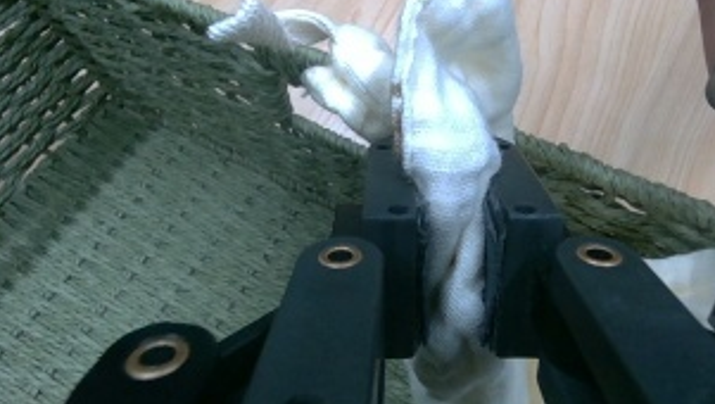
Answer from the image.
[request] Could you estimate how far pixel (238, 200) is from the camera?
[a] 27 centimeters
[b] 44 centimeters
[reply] [a] 27 centimeters
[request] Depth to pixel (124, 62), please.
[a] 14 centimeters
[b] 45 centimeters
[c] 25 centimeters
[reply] [c] 25 centimeters
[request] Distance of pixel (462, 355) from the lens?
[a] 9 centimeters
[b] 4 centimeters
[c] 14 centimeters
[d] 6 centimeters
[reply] [a] 9 centimeters
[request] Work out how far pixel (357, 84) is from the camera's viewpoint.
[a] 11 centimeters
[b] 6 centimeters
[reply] [a] 11 centimeters
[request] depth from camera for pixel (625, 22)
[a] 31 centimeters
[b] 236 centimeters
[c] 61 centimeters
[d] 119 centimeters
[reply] [a] 31 centimeters
